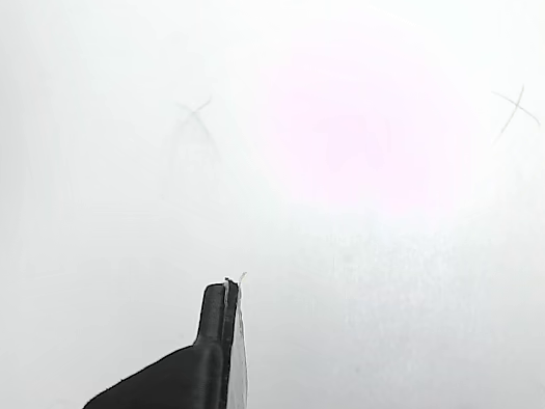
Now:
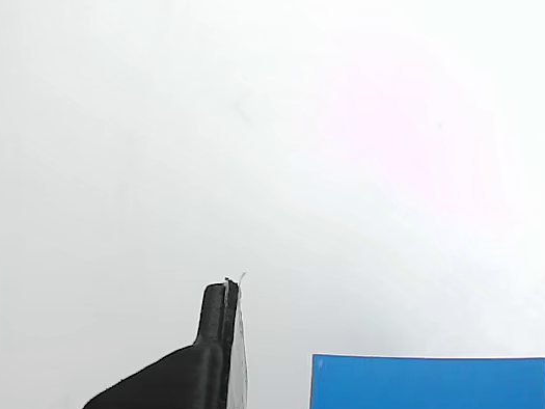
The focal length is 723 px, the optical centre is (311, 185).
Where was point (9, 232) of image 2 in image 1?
out of view
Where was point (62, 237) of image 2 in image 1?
out of view
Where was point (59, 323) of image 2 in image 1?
out of view
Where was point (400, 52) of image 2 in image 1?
out of view
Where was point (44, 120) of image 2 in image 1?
out of view
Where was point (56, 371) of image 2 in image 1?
out of view
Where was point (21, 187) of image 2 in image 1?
out of view
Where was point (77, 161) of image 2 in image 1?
out of view
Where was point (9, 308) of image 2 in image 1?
out of view
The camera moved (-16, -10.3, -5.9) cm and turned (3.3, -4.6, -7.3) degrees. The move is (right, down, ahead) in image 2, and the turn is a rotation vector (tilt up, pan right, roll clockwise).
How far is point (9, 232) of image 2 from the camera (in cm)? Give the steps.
Same point in image 1: out of view, so can't triangulate
Depth by eye ≈ 30.6 cm
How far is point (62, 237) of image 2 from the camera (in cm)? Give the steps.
Same point in image 1: out of view, so can't triangulate
Depth by eye ≈ 30.6 cm
